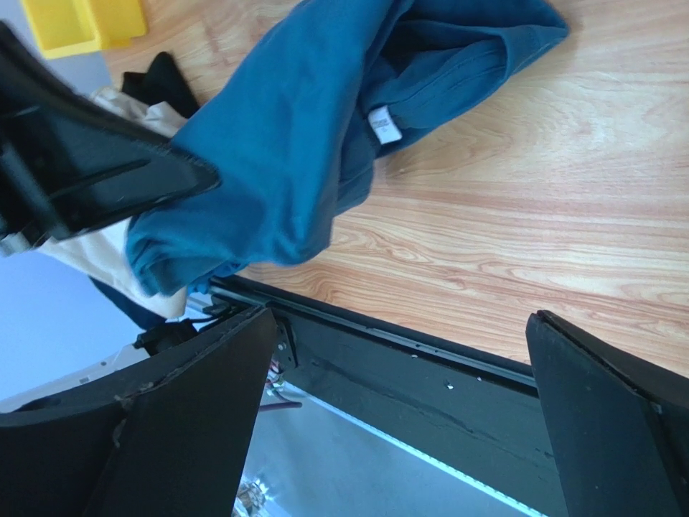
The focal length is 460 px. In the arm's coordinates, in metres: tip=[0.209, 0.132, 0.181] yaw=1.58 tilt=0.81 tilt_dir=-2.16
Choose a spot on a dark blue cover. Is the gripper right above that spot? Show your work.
Dark blue cover: pixel (433, 76)
Going straight down, the gripper lands at: (597, 185)
Error right in the picture ≈ -0.065 m
Error up in the picture ≈ 0.061 m
Picture right, in the arm's axes = (cos(yaw), sin(yaw)) = (cos(1.58), sin(1.58)) = (-0.009, 1.000)
Picture up, in the arm's axes = (-sin(yaw), cos(yaw)) = (-1.000, -0.009)
Move = error right × picture right + error up × picture up = -0.065 × (-0.009, 1.000) + 0.061 × (-1.000, -0.009) = (-0.060, -0.066) m
Target = tip + move = (0.209, 0.132) + (-0.060, -0.066) = (0.149, 0.066) m
Distance to move = √((-0.060)² + (-0.066)²) = 0.089 m
Lined up (within 0.02 m)? 0.089 ≥ 0.02, so no
